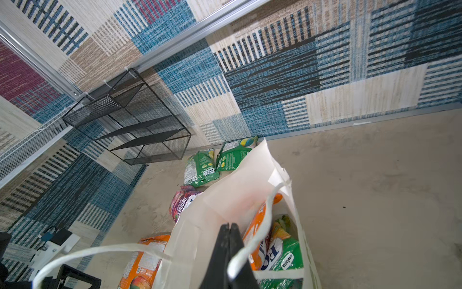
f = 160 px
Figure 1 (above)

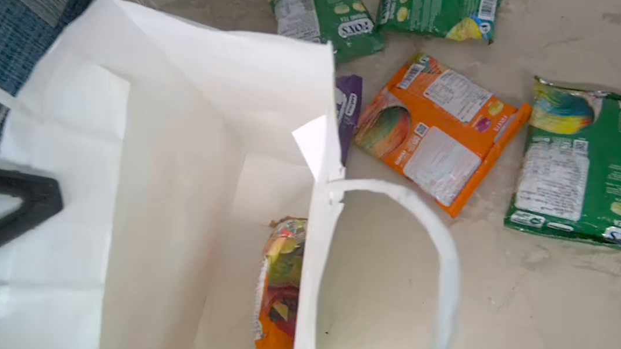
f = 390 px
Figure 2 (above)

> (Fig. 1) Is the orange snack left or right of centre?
left
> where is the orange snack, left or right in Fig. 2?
right
